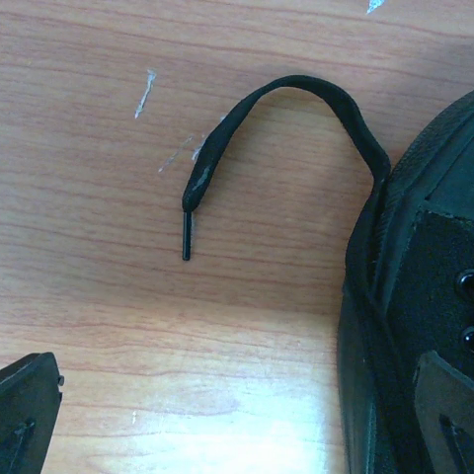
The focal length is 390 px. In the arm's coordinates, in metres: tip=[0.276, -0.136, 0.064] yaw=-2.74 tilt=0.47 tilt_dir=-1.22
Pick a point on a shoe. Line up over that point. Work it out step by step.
Shoe: pixel (449, 257)
Spot straight below the gripper: (233, 333)
Error right in the picture ≈ 0.078 m
Error up in the picture ≈ 0.029 m
Picture right, in the arm's axes = (cos(yaw), sin(yaw)) = (cos(-2.74), sin(-2.74)) = (-0.920, -0.391)
Picture up, in the arm's axes = (-sin(yaw), cos(yaw)) = (0.391, -0.920)
Move = error right · picture right + error up · picture up = 0.078 · (-0.920, -0.391) + 0.029 · (0.391, -0.920) = (-0.060, -0.057) m
New position = tip + move = (0.276, -0.136) + (-0.060, -0.057) = (0.216, -0.193) m
Length of the move = √((-0.060)² + (-0.057)²) = 0.083 m
Lined up before the move (within 0.02 m)? 0.083 ≥ 0.02, so no
